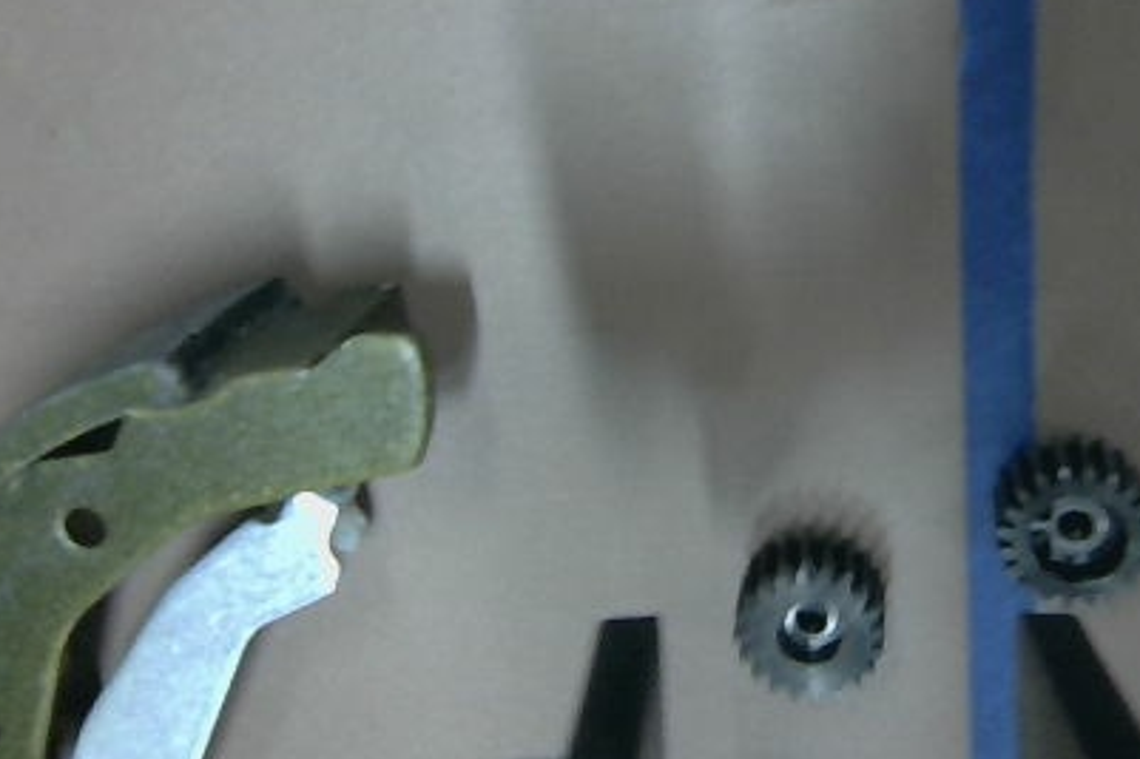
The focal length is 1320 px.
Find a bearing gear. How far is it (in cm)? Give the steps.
Position in the image: (1073, 504)
Endpoints: (1048, 445), (1099, 599)
Size in the image = √((1099 - 1048)² + (599 - 445)²) = 162 px
Physical size ≈ 2.2 cm
Depth = focal length · physical size / size in the image = 1320 · 2.2 / 162 = 17.9 cm
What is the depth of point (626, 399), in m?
0.192
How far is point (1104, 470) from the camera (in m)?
0.183
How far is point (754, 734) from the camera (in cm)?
20.7
